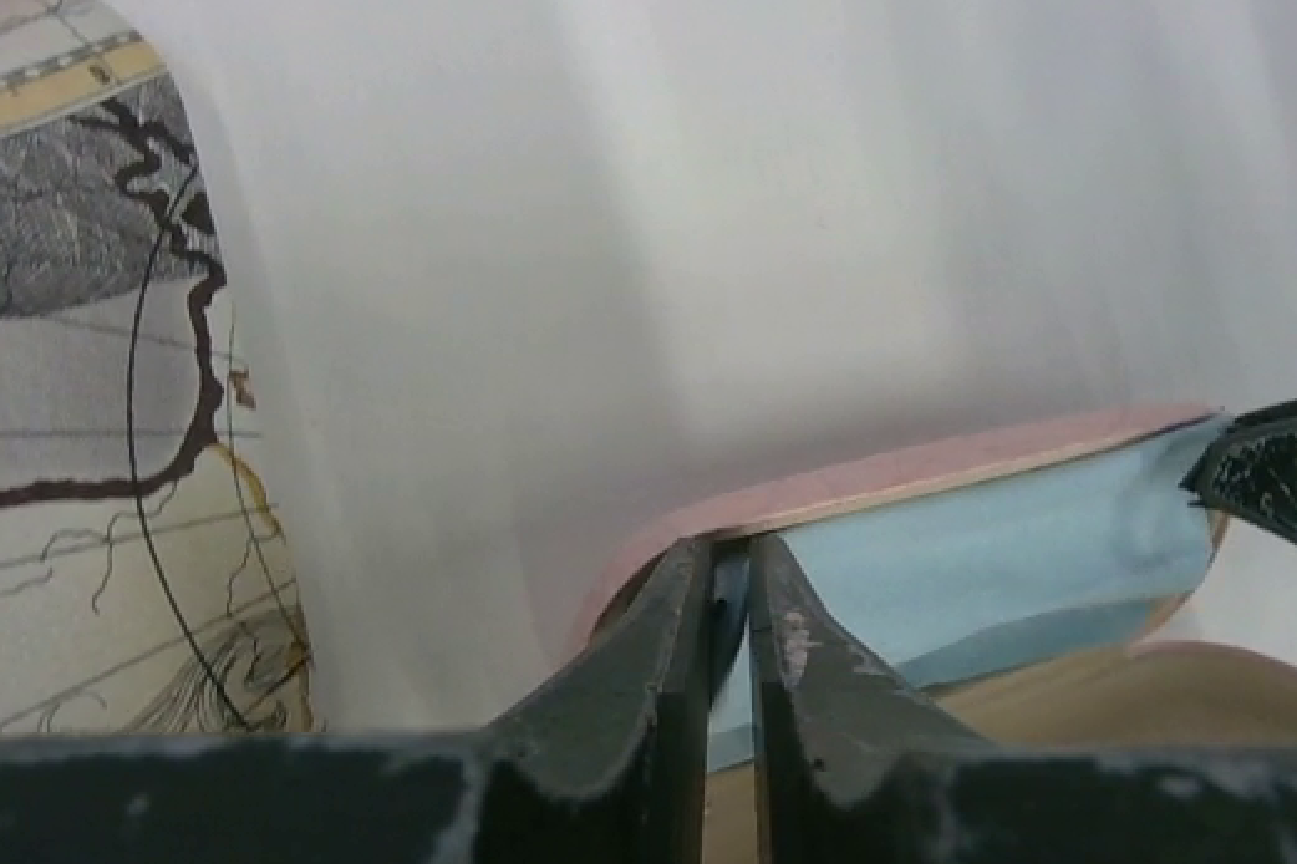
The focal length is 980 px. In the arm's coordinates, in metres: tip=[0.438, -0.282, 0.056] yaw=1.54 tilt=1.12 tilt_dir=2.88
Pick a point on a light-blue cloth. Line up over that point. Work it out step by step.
Light-blue cloth: at (1011, 571)
Going straight down, the gripper lands at: (634, 569)
Gap right in the picture ~ 0.064 m
Gap up in the picture ~ 0.000 m
Picture right, in the arm's axes = (cos(yaw), sin(yaw)) = (cos(1.54), sin(1.54)) = (0.031, 1.000)
Picture up, in the arm's axes = (-sin(yaw), cos(yaw)) = (-1.000, 0.031)
Move = gap right * picture right + gap up * picture up = 0.064 * (0.031, 1.000) + 0.000 * (-1.000, 0.031) = (0.002, 0.064) m
New position = tip + move = (0.438, -0.282) + (0.002, 0.064) = (0.440, -0.218) m
Distance to move = sqrt(0.002**2 + 0.064**2) = 0.064 m
Lined up already (within 0.02 m)? 0.064 >= 0.02, so no
